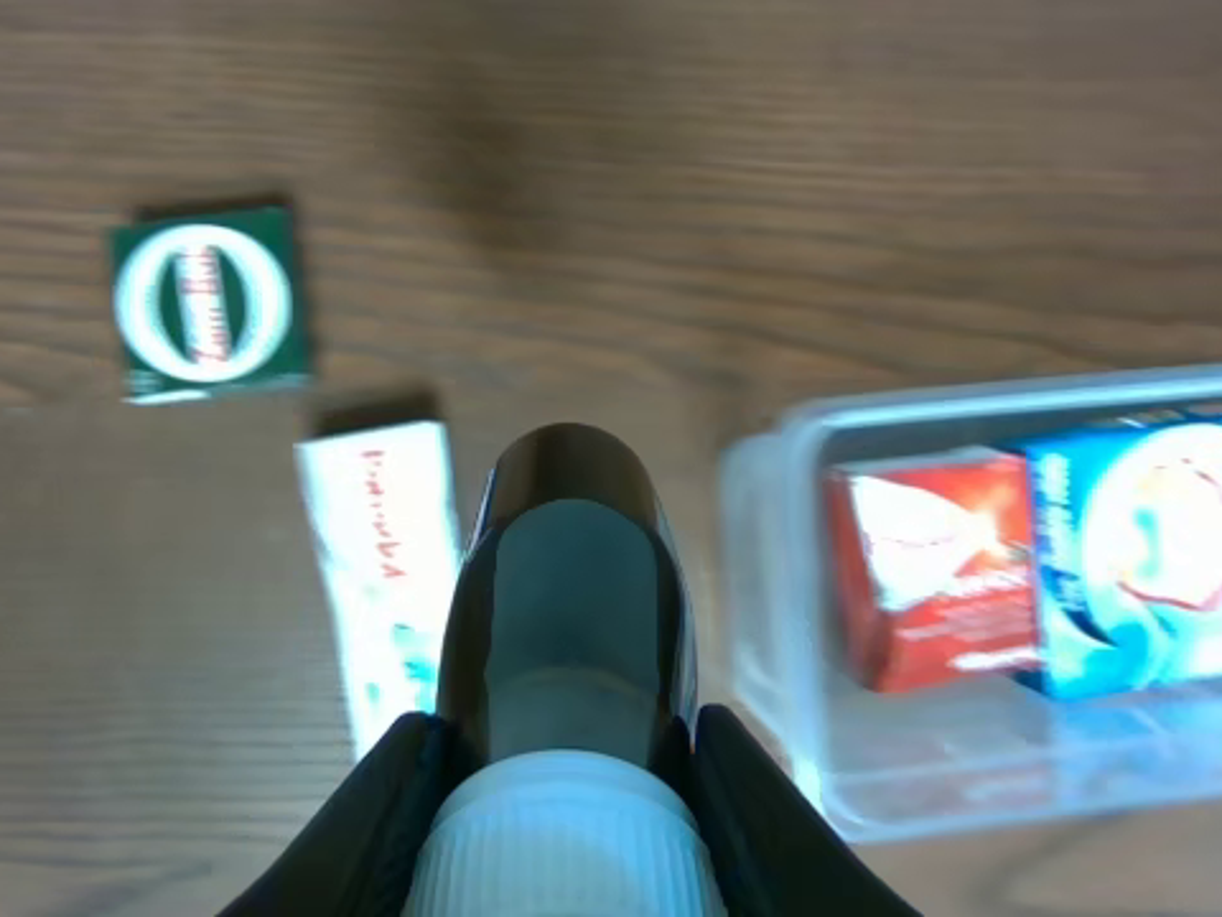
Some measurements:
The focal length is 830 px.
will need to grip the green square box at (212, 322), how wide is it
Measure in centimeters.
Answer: 6 centimeters or so.
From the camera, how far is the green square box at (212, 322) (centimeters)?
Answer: Roughly 29 centimeters from the viewpoint.
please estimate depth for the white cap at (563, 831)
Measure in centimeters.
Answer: 7 centimeters from the camera.
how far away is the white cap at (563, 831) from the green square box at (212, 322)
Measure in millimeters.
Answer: About 265 millimeters, straight-line.
